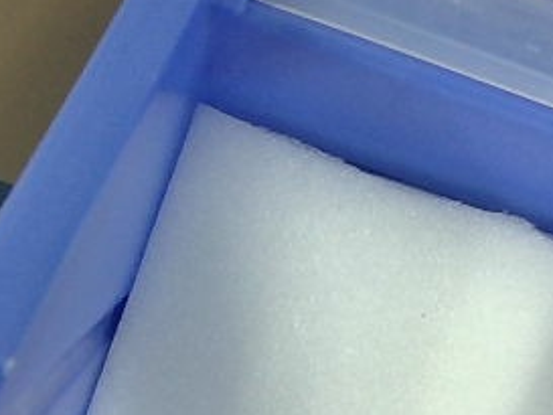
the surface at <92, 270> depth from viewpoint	17.3 centimetres
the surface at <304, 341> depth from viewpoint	23.6 centimetres
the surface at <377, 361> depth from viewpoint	23.7 centimetres
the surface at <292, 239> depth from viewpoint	23.4 centimetres
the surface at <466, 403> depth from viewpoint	23.8 centimetres
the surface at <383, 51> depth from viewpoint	19.5 centimetres
